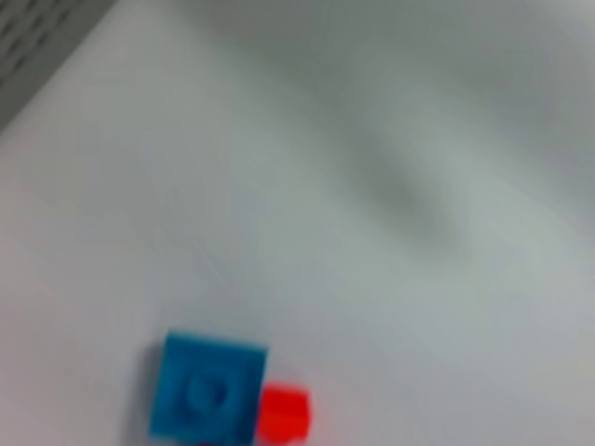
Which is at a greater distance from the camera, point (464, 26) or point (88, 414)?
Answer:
I'd go with point (464, 26).
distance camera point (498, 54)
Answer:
It's 31.9 centimetres away.
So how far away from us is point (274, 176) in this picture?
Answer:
Roughly 28.6 centimetres.
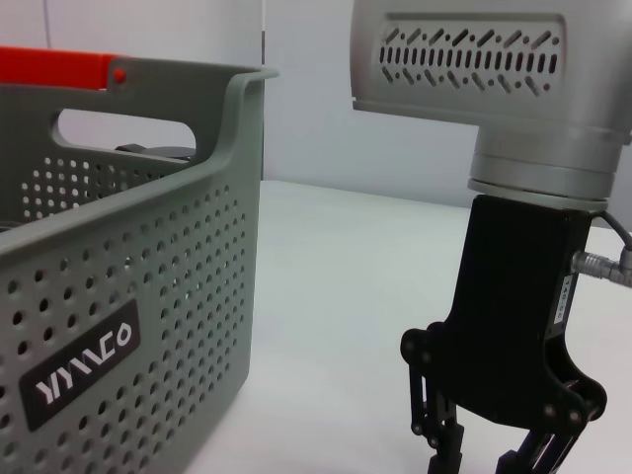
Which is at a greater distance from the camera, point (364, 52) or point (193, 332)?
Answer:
I'd go with point (193, 332).
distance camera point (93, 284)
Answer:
It's 21.0 centimetres away.
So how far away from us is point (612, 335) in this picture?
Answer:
Roughly 46.5 centimetres.
